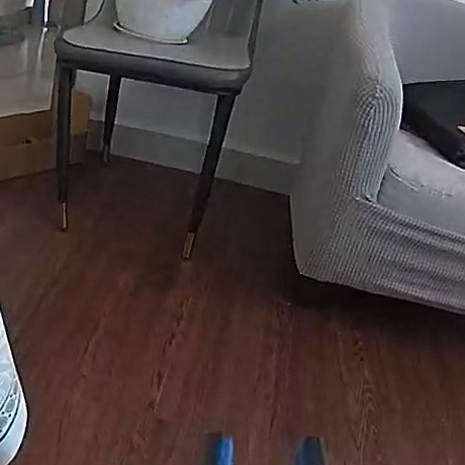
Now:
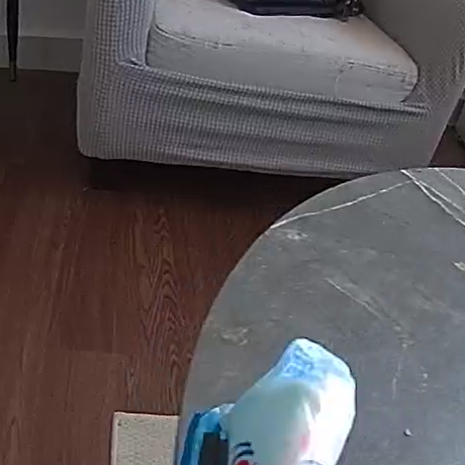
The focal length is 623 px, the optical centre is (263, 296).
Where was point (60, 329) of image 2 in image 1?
[279, 428]
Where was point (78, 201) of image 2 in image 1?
[284, 314]
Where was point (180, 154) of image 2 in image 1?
[388, 285]
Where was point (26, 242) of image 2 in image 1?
[242, 344]
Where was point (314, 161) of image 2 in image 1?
out of view
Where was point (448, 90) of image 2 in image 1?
out of view
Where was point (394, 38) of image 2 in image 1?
out of view
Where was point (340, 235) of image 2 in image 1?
out of view
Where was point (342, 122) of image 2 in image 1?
out of view
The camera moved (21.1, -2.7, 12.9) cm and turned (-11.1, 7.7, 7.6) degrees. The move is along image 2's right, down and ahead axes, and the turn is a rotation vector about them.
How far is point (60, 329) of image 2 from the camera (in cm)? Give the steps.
In image 1: (279, 428)
Lens distortion: too large to triangulate
Depth ≈ 89.8 cm
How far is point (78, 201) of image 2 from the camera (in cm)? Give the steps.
In image 1: (284, 314)
Lens distortion: too large to triangulate
Depth ≈ 113.1 cm
